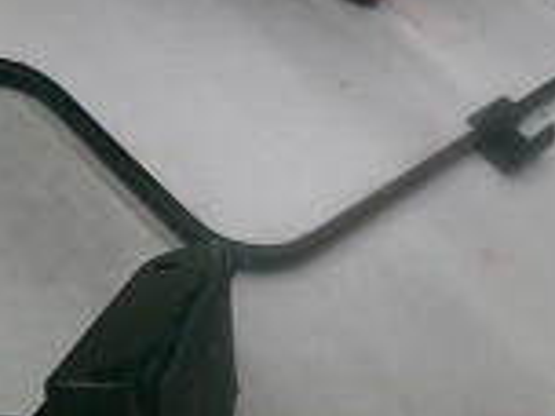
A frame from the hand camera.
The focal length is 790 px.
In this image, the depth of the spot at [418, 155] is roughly 190 mm.
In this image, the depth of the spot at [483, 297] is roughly 171 mm.
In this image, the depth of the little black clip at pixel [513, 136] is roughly 200 mm.
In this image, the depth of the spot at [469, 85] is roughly 211 mm.
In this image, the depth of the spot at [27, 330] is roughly 150 mm.
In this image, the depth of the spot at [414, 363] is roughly 158 mm.
